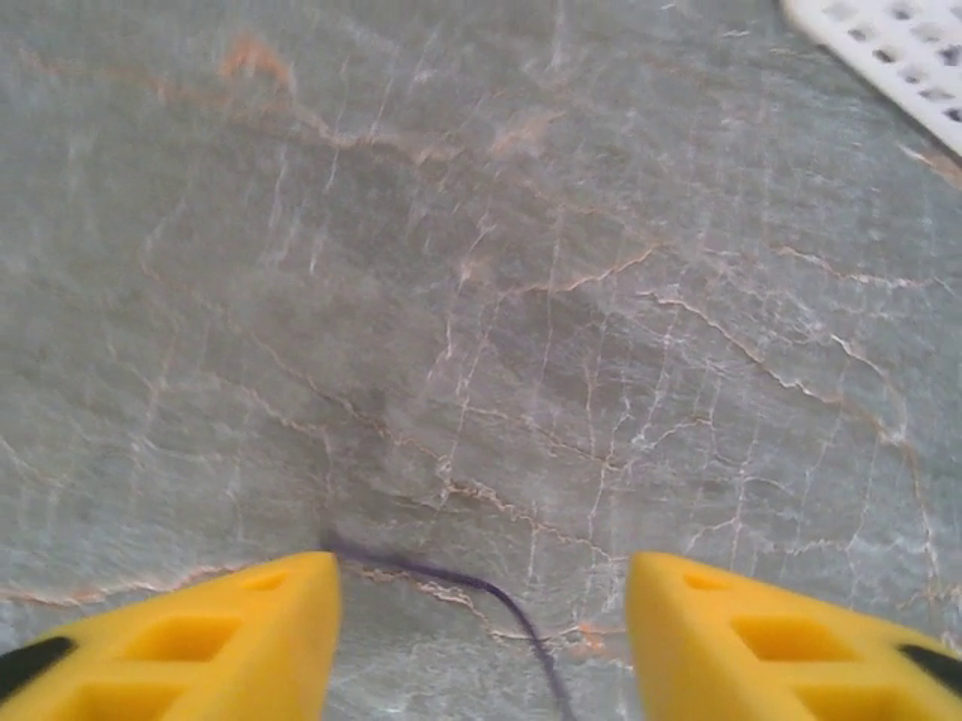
Question: What's the left-right and up-down distance between where the gripper is pointing and the outer white basket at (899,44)? Roughly is fine. Spell it out.
Answer: Right five inches, up three inches.

Question: In the approach direction, what's the distance between the fingertips and the outer white basket? Roughly is fine. Spell it out.
Answer: Five inches.

